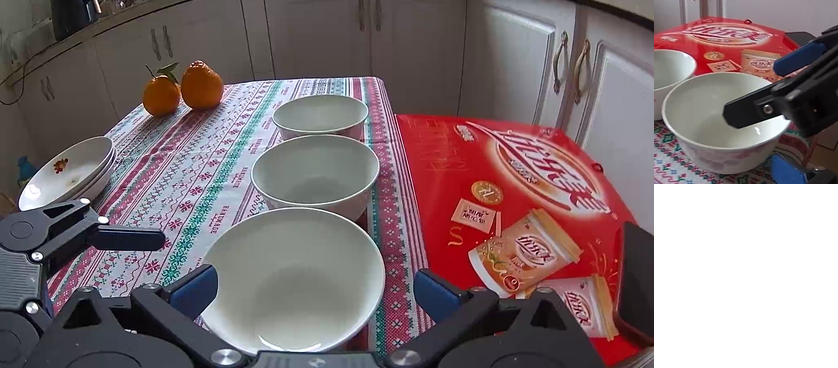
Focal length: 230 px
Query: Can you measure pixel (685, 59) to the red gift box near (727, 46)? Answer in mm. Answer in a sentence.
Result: Pixel (685, 59) and the red gift box near (727, 46) are 213 millimeters apart.
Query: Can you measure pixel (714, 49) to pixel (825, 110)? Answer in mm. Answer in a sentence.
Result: Pixel (714, 49) and pixel (825, 110) are 388 millimeters apart.
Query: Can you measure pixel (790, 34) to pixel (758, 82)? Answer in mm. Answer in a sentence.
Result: Pixel (790, 34) and pixel (758, 82) are 346 millimeters apart.
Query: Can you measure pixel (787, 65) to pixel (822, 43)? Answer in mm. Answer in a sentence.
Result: Pixel (787, 65) and pixel (822, 43) are 40 millimeters apart.
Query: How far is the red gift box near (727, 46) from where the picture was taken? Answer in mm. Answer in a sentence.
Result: Looking through the camera, the red gift box near (727, 46) is about 477 millimeters away.
